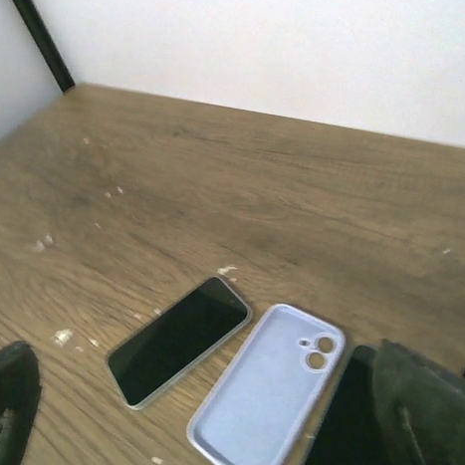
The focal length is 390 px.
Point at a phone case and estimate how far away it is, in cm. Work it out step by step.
Pixel: (248, 420)
Endpoints: (230, 365), (306, 416)
Span in the image = sqrt((306 - 230)^2 + (416 - 365)^2) = 92 px
Actual span ≈ 7.7 cm
Depth = focal length * actual span / span in the image = 390 * 7.7 / 92 = 32.6 cm
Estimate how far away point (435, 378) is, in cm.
7.3
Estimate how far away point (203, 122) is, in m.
0.66
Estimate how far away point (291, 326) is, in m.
0.37
